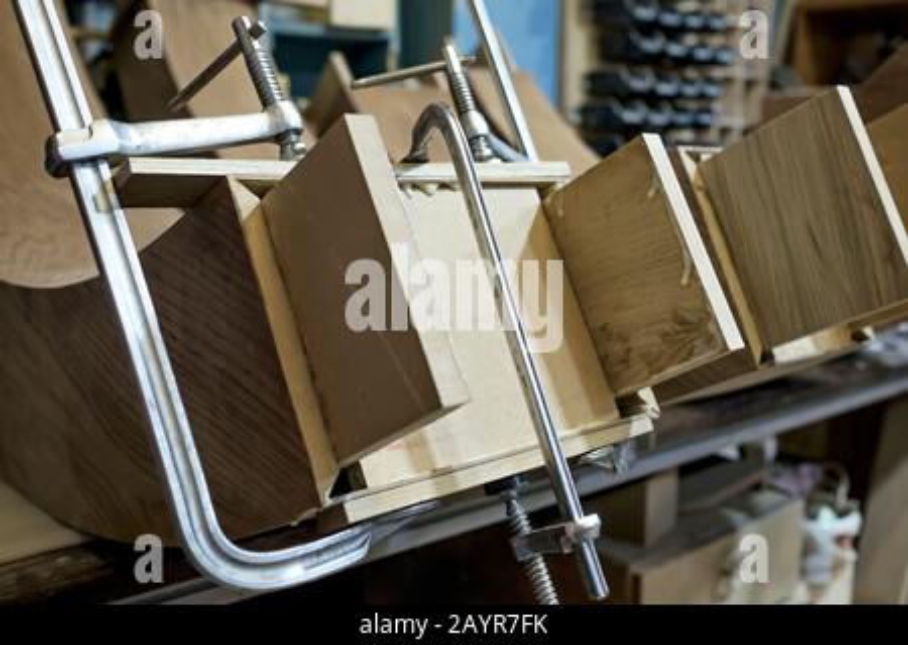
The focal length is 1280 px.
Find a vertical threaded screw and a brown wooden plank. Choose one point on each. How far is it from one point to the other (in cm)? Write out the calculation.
Vertical threaded screw: at (267, 83), depth: about 90.3 cm
Brown wooden plank: at (319, 293), depth: about 83.2 cm
Difference in the image plane: about 15.6 cm
Depth difference = 90.3 - 83.2 = 7.1 cm
Distance = sqrt(difference in the image plane^2 + depth difference^2) = sqrt(15.6^2 + 7.1^2) = 17.1 cm
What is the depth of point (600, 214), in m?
0.967
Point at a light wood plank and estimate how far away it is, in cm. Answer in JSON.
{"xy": [269, 174], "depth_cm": 85.7}
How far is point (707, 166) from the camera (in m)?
1.100
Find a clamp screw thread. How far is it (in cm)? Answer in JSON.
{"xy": [533, 563], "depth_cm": 92.4}
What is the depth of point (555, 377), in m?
0.957
